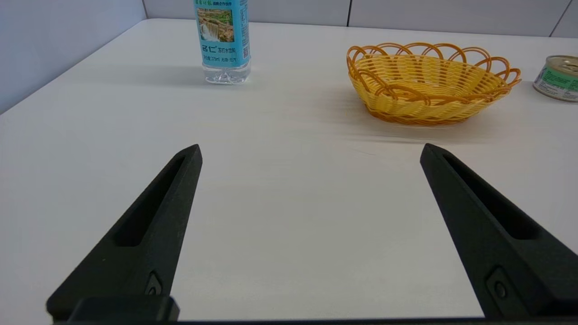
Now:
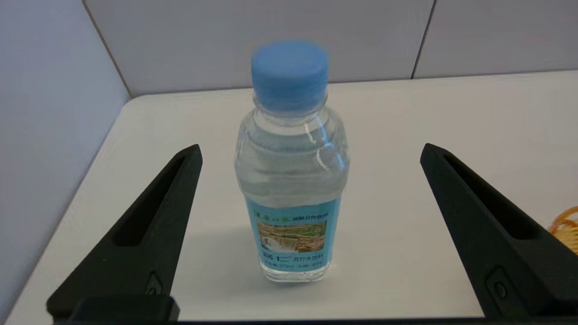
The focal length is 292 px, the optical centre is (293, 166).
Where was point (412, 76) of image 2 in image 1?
[347, 25]
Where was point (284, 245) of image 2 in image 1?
[211, 32]
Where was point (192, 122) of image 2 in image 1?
[185, 30]
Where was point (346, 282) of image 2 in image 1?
[253, 87]
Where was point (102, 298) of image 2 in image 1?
on the gripper
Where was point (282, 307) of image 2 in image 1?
[211, 90]
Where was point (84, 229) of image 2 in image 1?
[103, 59]
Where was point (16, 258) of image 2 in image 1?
[63, 56]
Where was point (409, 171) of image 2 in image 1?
[320, 58]
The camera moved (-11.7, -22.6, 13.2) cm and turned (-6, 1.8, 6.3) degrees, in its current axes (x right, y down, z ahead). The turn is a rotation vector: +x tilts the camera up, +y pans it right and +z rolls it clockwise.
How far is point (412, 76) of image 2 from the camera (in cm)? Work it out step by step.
In image 1: (347, 25)
Lens distortion: small
Without the rotation = (347, 25) rotated by (6, -1.8, -6.3) degrees = (322, -19)
Disparity in y = -19 - 76 = -95 px
Pixels from centre = -19 - 166 = -185 px
Depth = (focal length × move down - pixels from centre × move ahead) / disparity = (292 × (-22.6) - (-185) × 13.2) / (-95) = (-6599.2 - (-2442)) / (-95) = -4157.2 / (-95) = 43.8 cm
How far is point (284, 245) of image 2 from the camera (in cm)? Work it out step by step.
In image 1: (211, 32)
Lens distortion: small
Without the rotation = (211, 32) rotated by (6, -1.8, -6.3) degrees = (179, 3)
Disparity in y = 3 - 245 = -242 px
Pixels from centre = 3 - 166 = -163 px
Depth = (focal length × move down - pixels from centre × move ahead) / disparity = (292 × (-22.6) - (-163) × 13.2) / (-242) = (-6599.2 - (-2151.6)) / (-242) = -4447.6 / (-242) = 18.4 cm
